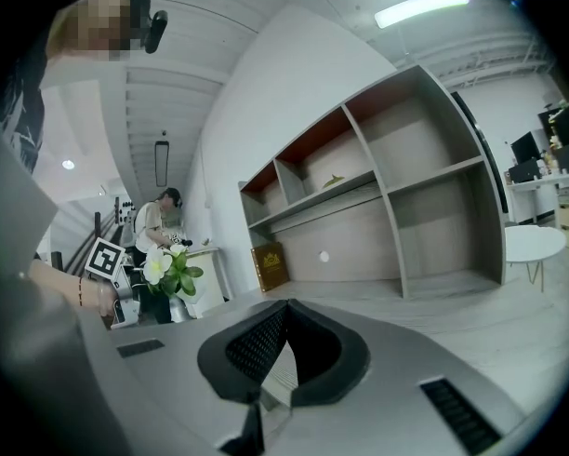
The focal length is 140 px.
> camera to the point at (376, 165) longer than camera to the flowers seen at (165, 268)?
Yes
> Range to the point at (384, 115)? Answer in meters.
0.326 m
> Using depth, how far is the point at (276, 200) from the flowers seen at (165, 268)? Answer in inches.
23.8 in
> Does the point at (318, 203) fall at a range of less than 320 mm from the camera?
No
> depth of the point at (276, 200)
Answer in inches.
29.1 in
